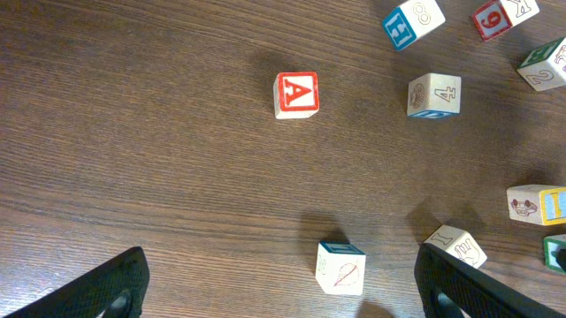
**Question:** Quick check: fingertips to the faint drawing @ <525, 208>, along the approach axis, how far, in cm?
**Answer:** 14.0 centimetres

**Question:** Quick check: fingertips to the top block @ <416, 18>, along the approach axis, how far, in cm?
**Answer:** 18.6 centimetres

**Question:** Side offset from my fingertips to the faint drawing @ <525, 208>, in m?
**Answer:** Right by 0.218 metres

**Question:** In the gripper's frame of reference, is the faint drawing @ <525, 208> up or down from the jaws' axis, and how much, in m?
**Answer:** Down by 0.079 metres

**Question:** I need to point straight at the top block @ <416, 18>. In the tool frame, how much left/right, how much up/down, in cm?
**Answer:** Right by 10.7 centimetres, up by 7.4 centimetres

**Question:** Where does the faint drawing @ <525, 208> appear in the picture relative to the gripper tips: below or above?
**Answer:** Above

